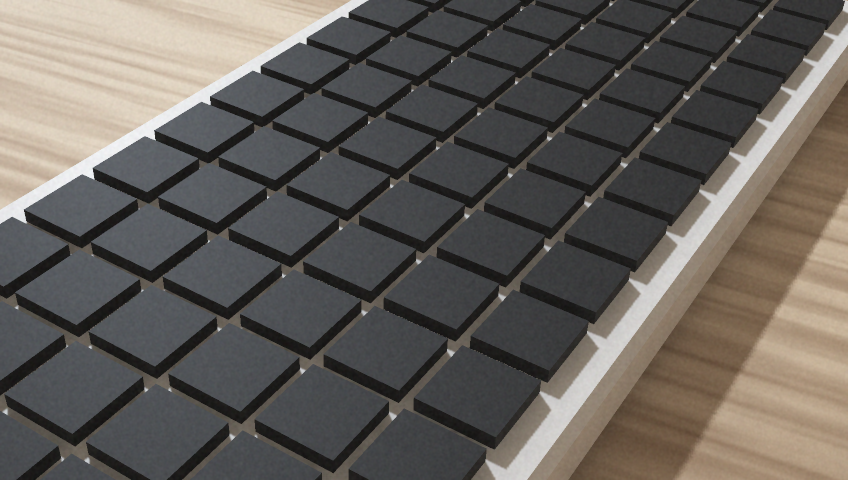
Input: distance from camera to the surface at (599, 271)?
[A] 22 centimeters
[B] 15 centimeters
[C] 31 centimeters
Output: [A] 22 centimeters
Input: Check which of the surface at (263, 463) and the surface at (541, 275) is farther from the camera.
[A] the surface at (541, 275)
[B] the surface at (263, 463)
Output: [A] the surface at (541, 275)
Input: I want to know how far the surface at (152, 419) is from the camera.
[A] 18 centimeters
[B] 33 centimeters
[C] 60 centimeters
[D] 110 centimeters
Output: [A] 18 centimeters
